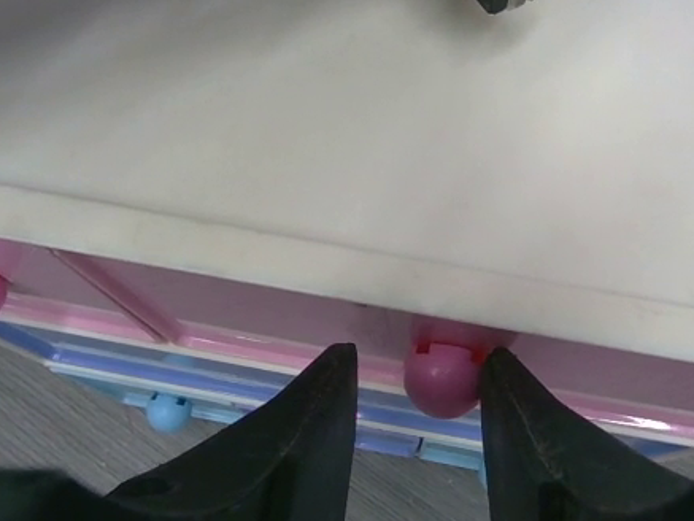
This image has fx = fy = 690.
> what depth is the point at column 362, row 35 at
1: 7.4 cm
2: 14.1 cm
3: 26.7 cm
2
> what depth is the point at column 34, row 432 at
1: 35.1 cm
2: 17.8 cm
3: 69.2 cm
1
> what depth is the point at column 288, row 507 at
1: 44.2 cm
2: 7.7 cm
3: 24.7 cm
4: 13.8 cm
2
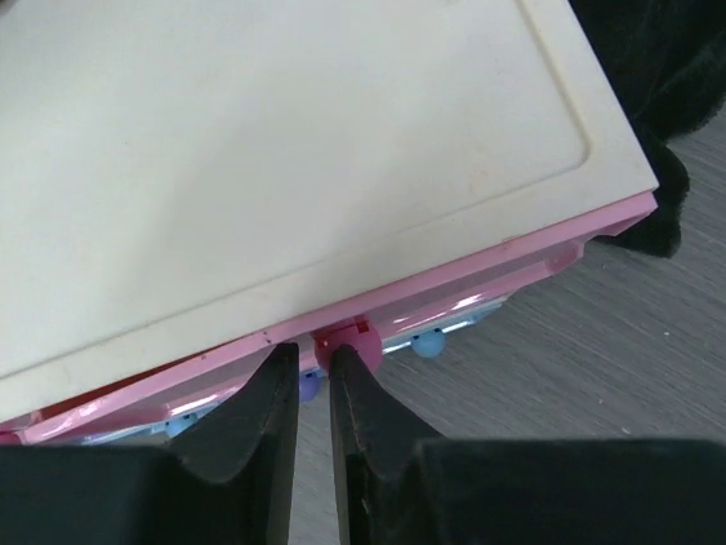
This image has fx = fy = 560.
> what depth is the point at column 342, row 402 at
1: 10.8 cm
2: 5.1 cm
1
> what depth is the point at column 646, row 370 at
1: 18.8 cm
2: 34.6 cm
2
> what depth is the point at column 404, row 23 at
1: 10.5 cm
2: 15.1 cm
2
